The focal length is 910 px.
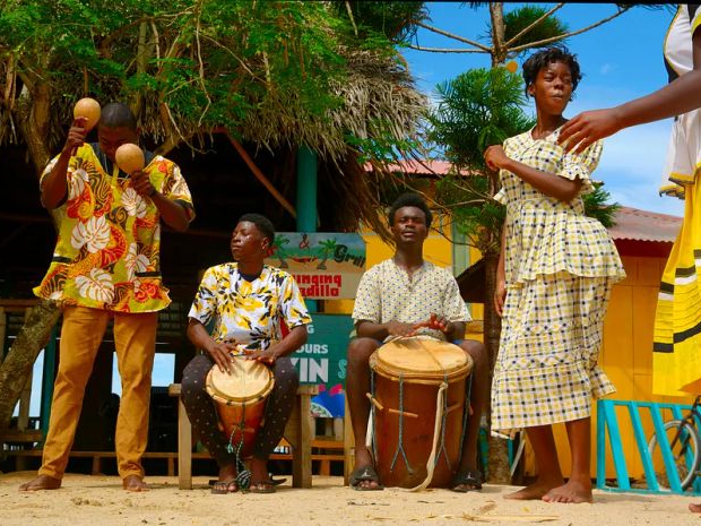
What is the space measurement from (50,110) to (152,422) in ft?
13.2

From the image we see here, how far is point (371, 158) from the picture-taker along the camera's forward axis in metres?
7.76

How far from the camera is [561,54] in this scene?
12.6ft

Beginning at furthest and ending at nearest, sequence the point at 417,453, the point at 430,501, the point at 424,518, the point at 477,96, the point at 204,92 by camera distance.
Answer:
1. the point at 477,96
2. the point at 204,92
3. the point at 417,453
4. the point at 430,501
5. the point at 424,518

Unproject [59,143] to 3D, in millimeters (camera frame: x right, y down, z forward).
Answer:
(-2651, -1091, 8308)

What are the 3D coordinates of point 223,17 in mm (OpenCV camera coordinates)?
(-713, -1375, 5110)

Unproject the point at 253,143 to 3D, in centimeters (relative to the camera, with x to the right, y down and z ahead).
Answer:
(-94, -117, 887)

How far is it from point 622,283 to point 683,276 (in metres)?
7.63

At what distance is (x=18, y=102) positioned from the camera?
6698 millimetres

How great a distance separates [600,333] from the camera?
12.0 ft

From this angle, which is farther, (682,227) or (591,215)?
(591,215)

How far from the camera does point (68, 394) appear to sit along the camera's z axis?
422 cm

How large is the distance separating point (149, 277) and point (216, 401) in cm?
68

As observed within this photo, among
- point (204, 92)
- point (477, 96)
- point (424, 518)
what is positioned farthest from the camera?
point (477, 96)

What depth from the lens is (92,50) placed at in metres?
5.29

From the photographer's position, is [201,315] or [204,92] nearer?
[201,315]

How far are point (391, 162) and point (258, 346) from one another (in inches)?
148

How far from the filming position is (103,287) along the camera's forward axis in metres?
4.25

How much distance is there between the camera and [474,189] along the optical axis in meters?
7.92

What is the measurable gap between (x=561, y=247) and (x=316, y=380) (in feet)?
14.9

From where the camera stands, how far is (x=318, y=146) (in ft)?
25.9

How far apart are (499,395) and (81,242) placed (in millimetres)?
2070
